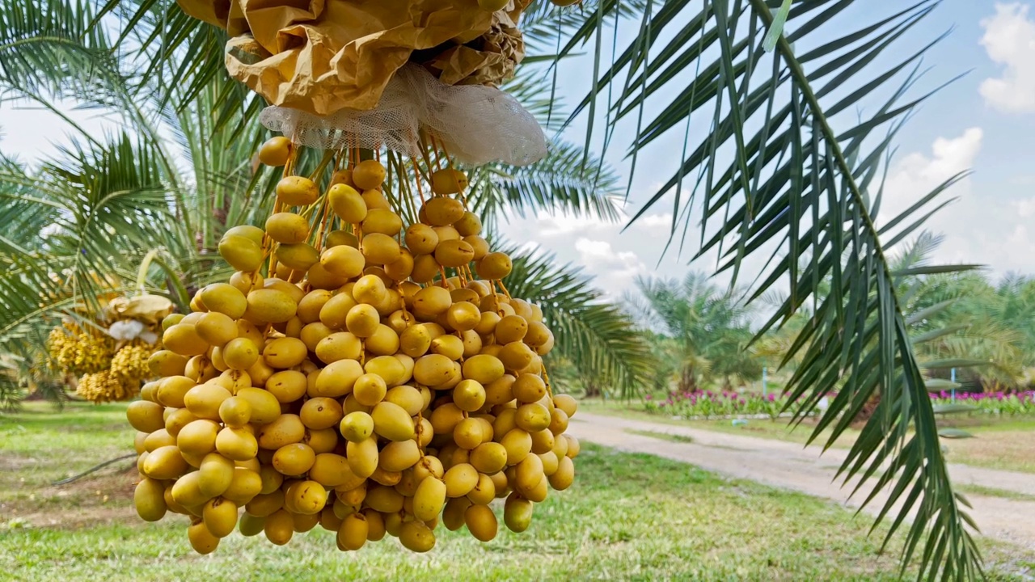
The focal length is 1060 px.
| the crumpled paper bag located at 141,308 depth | 4.11 metres |
